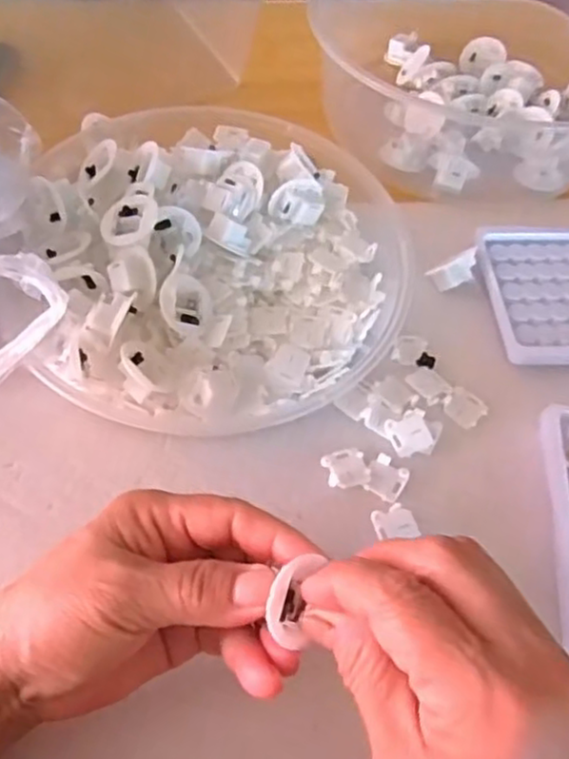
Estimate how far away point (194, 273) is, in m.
0.37
